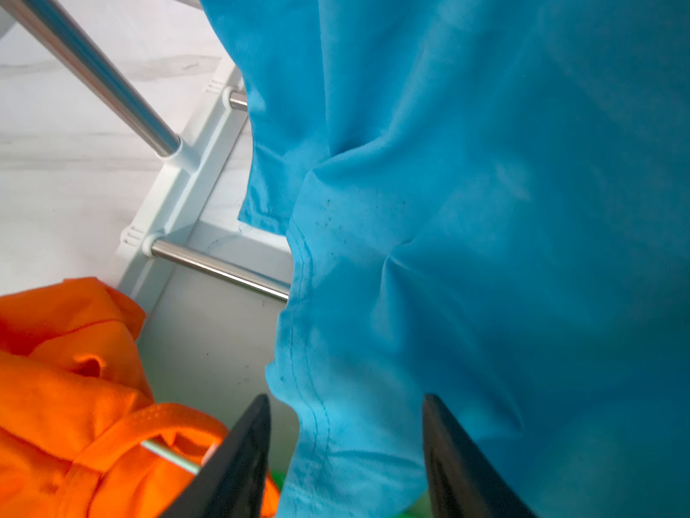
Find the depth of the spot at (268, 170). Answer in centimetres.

25.6 centimetres.

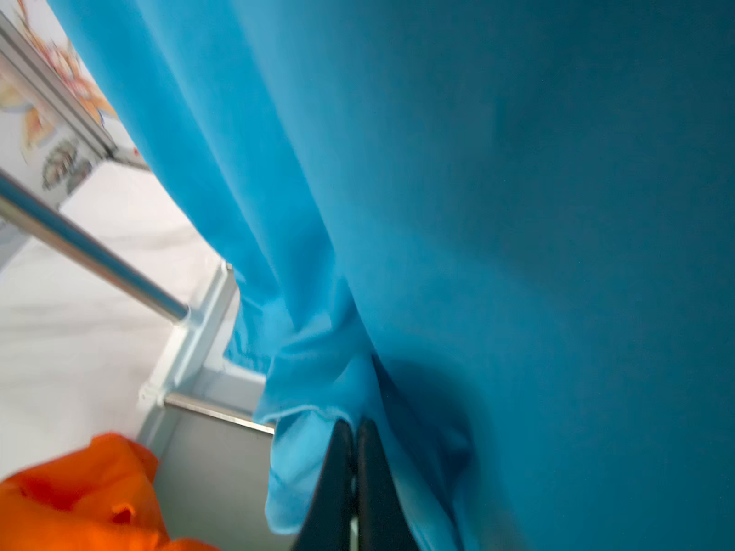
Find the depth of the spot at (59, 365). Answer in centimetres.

37.5 centimetres.

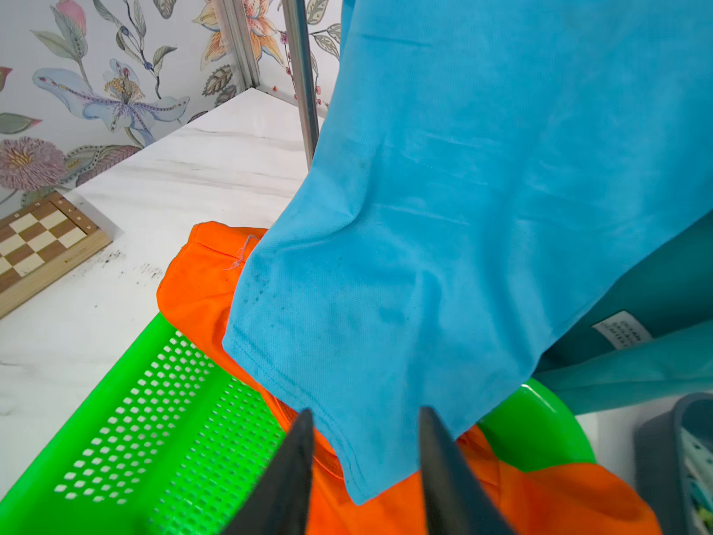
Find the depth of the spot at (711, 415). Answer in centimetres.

28.1 centimetres.

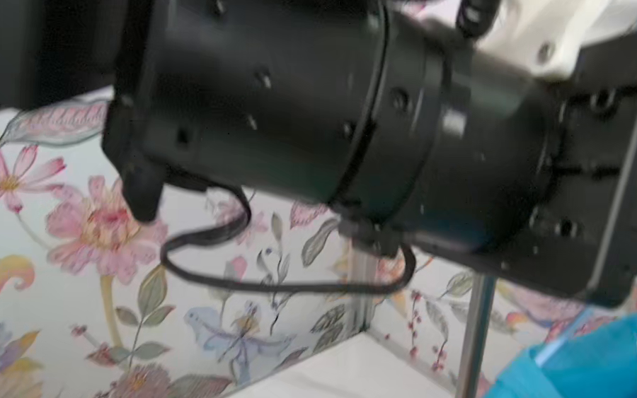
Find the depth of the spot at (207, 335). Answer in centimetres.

78.7 centimetres.

